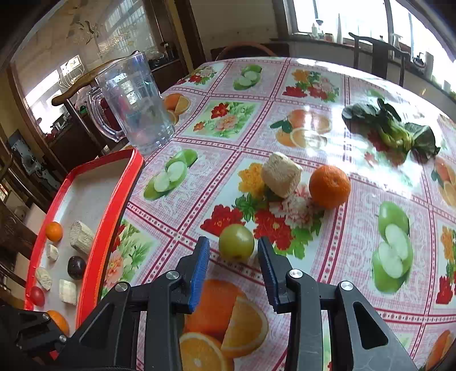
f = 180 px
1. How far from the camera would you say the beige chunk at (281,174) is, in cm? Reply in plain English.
The distance from the camera to the beige chunk at (281,174) is 13.8 centimeters.
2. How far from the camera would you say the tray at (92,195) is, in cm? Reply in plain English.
The distance from the camera to the tray at (92,195) is 21.3 centimeters.
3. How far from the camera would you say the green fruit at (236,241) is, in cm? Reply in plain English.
The distance from the camera to the green fruit at (236,241) is 11.3 centimeters.
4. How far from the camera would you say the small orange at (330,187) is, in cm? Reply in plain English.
The distance from the camera to the small orange at (330,187) is 11.8 centimeters.
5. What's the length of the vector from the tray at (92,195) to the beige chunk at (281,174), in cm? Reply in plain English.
The estimated distance from the beige chunk at (281,174) to the tray at (92,195) is 27.2 centimeters.
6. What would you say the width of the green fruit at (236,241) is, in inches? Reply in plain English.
The width of the green fruit at (236,241) is 1.0 inches.
